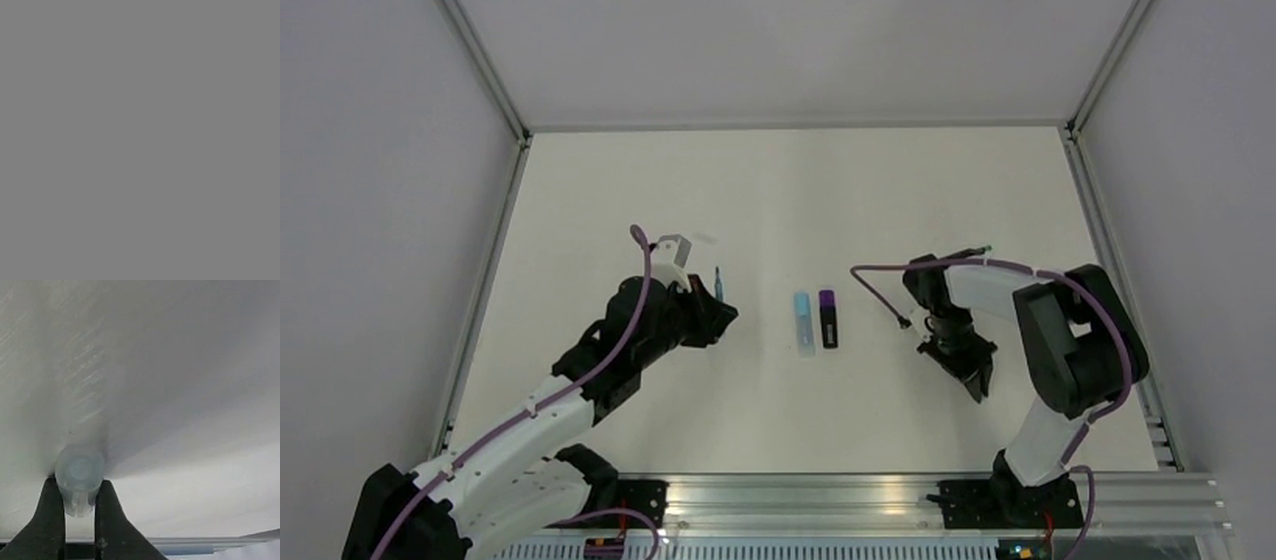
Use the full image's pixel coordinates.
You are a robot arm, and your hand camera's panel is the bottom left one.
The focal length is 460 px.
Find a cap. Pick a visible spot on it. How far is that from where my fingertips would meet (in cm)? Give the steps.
Where the fingertips would meet: at (81, 489), depth ≈ 14.9 cm
Cap: at (79, 468), depth ≈ 12.9 cm
Ahead = object depth - fingertip depth = 12.9 - 14.9 = -2.0 cm
Right of the fingertips ≈ 0.0 cm
Down from the fingertips ≈ -0.9 cm
Total distance = √(ahead² + right² + down²) = √((-2.0)² + 0.0² + (-0.9)²) = 2.2 cm
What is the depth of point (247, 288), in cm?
6.5
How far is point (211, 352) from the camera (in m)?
0.081
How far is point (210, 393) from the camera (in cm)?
9.8
